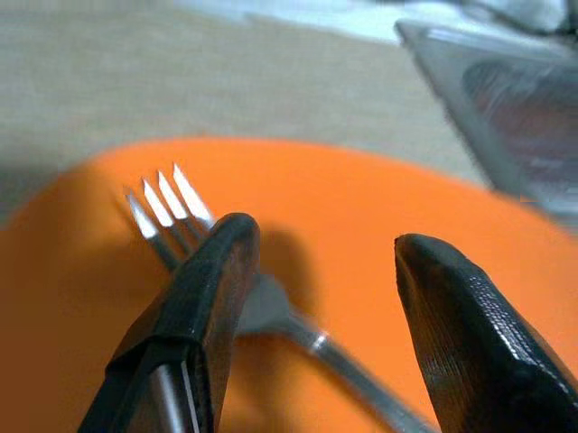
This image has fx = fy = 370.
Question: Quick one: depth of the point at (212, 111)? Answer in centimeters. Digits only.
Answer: 21.3

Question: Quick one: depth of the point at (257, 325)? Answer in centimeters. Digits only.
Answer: 11.3

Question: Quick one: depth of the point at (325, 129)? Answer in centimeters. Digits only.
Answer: 22.4

